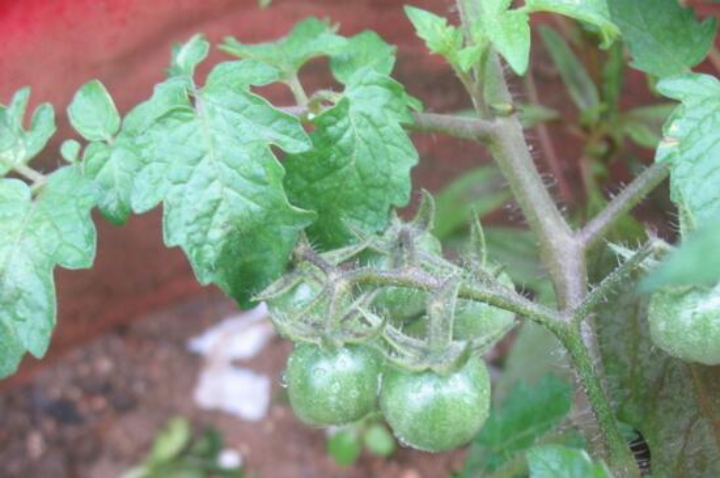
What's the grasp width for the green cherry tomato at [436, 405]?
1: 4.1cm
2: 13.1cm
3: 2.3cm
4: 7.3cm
3
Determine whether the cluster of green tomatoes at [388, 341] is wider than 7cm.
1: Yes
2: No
2
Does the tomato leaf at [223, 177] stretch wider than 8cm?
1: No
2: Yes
1
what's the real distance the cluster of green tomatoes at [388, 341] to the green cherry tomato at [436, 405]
1.8cm.
